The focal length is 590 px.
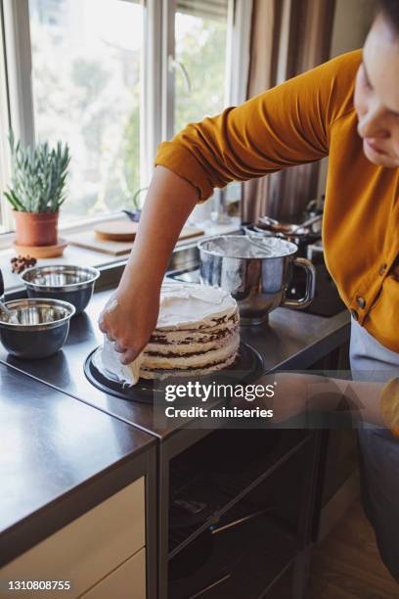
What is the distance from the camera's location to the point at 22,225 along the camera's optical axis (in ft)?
5.16

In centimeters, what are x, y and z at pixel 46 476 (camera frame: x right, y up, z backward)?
(-20, -23, -76)

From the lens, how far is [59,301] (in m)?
1.20

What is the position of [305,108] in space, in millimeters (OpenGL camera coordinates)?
(172, 309, -948)

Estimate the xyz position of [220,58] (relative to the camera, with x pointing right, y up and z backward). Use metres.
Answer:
(0.08, 0.94, -2.30)

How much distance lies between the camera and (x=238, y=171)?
1050 millimetres

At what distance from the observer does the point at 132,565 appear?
877 mm

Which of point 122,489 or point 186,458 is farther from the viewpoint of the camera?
point 186,458

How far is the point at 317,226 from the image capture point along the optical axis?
7.30ft

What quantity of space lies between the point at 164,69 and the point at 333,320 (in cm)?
115

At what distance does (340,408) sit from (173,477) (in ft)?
1.28

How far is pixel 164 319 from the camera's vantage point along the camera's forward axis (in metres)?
1.01

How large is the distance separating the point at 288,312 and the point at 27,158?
79 centimetres

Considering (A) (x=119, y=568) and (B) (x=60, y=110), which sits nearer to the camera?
(A) (x=119, y=568)

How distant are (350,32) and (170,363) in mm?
2252

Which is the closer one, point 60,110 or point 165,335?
point 165,335

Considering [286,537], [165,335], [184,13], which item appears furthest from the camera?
[184,13]

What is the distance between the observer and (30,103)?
1648 mm

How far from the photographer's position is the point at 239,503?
58.6 inches

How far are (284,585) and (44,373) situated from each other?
937 millimetres

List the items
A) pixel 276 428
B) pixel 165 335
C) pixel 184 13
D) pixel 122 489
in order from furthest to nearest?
pixel 184 13, pixel 276 428, pixel 165 335, pixel 122 489

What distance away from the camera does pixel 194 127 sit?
1.03m

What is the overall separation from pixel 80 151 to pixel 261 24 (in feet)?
2.80
